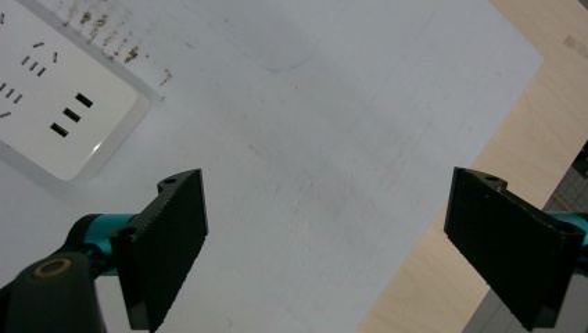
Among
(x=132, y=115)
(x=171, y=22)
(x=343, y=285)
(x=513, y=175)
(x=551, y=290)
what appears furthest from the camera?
(x=513, y=175)

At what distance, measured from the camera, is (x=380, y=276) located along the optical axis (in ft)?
0.949

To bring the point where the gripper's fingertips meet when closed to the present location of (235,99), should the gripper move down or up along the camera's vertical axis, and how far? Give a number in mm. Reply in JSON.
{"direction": "up", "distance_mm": 66}

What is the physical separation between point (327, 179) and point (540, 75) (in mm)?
269

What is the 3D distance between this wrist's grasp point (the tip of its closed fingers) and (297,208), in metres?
0.167

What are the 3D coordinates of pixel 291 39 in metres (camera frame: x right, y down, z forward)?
(-0.001, -0.115, 0.273)

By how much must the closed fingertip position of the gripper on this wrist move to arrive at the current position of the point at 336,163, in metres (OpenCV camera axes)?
(0.031, -0.009, 0.168)

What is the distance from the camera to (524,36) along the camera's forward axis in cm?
32.5

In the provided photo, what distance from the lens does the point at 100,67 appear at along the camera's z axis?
0.222 meters

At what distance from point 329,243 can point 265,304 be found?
8.0 cm

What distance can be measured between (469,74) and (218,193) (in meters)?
0.272

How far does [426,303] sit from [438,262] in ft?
0.141

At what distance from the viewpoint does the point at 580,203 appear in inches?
42.85

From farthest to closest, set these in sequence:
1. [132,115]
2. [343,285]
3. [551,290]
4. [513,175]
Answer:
[513,175]
[343,285]
[132,115]
[551,290]

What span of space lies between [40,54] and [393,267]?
339 mm

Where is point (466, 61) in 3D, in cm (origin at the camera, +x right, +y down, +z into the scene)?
(17.4, -10.5, 30.1)

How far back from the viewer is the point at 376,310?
11.68 inches

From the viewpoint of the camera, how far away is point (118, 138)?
24.1 cm

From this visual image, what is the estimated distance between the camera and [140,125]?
255 mm

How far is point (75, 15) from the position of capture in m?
0.245

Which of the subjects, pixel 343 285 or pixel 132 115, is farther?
pixel 343 285

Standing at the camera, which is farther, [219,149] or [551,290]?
[219,149]

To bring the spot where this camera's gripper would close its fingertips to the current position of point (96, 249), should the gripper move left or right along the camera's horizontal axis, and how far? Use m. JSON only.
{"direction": "left", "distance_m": 0.055}

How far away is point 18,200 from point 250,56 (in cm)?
22.4

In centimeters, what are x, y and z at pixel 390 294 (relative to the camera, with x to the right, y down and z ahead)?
(9.7, 12.9, 30.0)

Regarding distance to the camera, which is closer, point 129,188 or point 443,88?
point 129,188

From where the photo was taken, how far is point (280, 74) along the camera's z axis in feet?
0.891
